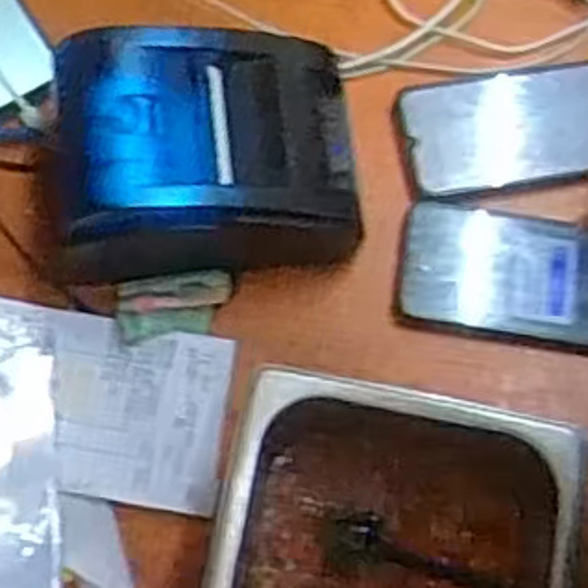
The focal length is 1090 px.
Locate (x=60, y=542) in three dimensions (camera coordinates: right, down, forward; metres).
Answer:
(-0.129, 0.137, 0.603)

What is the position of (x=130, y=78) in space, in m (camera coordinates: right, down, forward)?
(-0.093, -0.122, 0.611)

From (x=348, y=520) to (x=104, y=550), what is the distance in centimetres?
13.9

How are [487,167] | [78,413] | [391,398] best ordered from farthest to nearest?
1. [487,167]
2. [78,413]
3. [391,398]

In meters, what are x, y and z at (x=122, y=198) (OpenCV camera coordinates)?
(-0.094, -0.052, 0.593)

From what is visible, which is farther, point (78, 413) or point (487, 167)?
point (487, 167)

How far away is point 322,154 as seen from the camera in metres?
0.66

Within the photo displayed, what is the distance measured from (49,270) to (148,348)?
0.08 metres

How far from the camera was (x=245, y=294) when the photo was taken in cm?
67.0

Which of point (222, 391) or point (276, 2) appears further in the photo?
point (276, 2)

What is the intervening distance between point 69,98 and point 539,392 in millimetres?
335

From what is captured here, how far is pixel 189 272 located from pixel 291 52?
0.495 ft

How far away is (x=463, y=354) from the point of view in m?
0.69

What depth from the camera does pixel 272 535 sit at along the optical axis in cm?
59.7

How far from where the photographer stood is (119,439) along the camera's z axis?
2.101ft

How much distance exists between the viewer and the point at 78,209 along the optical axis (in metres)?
0.59

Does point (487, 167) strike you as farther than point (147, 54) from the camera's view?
Yes

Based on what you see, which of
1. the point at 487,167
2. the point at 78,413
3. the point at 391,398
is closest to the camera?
the point at 391,398

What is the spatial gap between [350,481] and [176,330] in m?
0.14

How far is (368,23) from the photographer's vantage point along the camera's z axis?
0.75m

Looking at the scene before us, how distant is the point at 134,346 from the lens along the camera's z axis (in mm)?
655

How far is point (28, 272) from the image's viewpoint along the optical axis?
65.9cm

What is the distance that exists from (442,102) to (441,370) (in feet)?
0.58
